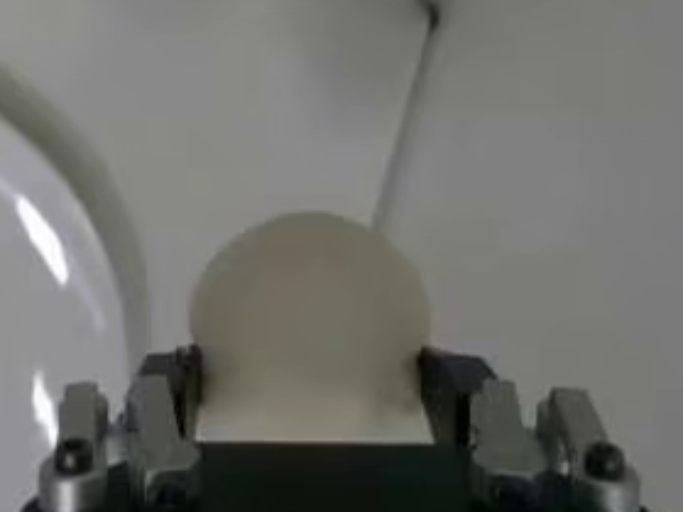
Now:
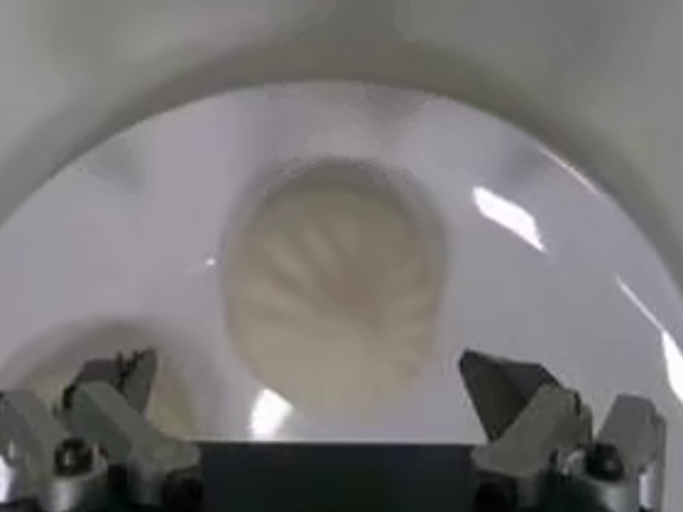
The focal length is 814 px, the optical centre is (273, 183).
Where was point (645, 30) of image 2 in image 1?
[137, 86]
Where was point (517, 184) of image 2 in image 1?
[3, 169]
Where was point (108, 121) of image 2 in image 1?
out of view
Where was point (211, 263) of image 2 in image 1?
out of view
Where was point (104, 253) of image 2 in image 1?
out of view
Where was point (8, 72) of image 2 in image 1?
out of view
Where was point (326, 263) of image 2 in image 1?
out of view
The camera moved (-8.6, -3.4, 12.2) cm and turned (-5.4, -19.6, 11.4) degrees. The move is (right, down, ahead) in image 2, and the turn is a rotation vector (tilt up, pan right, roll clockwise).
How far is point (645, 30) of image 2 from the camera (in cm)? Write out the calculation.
Match in image 1: (137, 86)
Lens distortion: small
With the camera's turn undone = (137, 86) rotated by (5.4, 19.6, -11.4) degrees = (392, 8)
Disparity in x = 392 − 645 = -253 px
Pixels from centre = 392 − 273 = 119 px
Depth = (focal length × move right − pixels from centre × move ahead) ÷ disparity = (814 × (-8.6) − 119 × 12.2) ÷ (-253) = (-7000.4 − 1451.8) ÷ (-253) = -8452.2 ÷ (-253) = 33.4 cm
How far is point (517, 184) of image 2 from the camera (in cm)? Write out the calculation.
Match in image 1: (3, 169)
Lens distortion: small
With the camera's turn undone = (3, 169) rotated by (5.4, 19.6, -11.4) degrees = (284, 119)
Disparity in x = 284 − 517 = -233 px
Pixels from centre = 284 − 273 = 11 px
Depth = (focal length × move right − pixels from centre × move ahead) ÷ disparity = (814 × (-8.6) − 11 × 12.2) ÷ (-233) = (-7000.4 − 134.2) ÷ (-233) = -7134.6 ÷ (-233) = 30.6 cm
